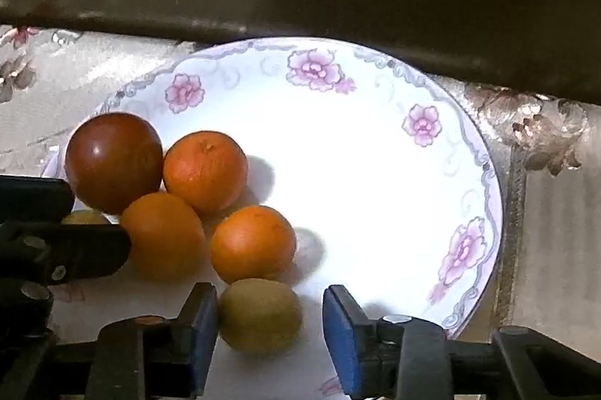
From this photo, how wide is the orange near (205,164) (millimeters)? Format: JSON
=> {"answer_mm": 33}
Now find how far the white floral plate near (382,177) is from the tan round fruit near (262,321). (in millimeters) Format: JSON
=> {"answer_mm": 86}
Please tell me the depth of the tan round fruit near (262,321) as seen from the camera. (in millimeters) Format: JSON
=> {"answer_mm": 157}
